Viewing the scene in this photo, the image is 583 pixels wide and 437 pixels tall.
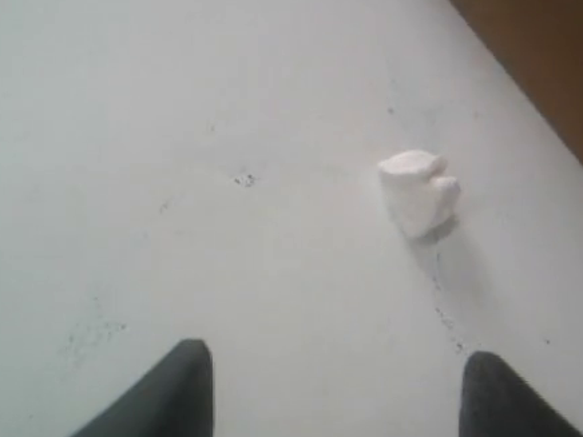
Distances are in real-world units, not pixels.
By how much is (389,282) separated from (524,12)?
0.110 meters

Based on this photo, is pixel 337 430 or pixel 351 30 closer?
pixel 337 430

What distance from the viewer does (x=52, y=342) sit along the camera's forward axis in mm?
186

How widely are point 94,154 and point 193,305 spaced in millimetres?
55

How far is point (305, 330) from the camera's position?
199 mm

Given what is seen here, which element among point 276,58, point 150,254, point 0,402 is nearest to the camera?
point 0,402

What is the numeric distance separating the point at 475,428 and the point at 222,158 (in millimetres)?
130

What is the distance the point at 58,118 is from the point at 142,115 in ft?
0.080

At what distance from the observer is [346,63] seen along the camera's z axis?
0.235 meters

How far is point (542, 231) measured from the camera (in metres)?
0.227

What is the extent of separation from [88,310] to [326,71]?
112mm

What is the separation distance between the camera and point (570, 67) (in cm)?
23.0

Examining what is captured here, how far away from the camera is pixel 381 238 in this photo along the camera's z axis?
0.214 m

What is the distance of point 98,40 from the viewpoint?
22.0 cm

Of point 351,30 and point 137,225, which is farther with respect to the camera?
point 351,30

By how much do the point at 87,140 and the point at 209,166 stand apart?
37mm

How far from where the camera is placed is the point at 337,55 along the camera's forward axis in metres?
0.235

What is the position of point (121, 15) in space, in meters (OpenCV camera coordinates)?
(-0.056, -0.067, 0.225)

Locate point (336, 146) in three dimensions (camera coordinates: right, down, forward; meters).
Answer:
(0.015, -0.025, 0.223)

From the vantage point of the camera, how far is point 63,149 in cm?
20.5

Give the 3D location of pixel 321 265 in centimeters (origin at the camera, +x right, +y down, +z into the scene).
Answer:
(1.0, 1.5, 20.7)

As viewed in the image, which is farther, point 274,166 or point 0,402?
point 274,166

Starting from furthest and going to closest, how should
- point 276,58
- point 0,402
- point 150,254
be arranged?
point 276,58
point 150,254
point 0,402
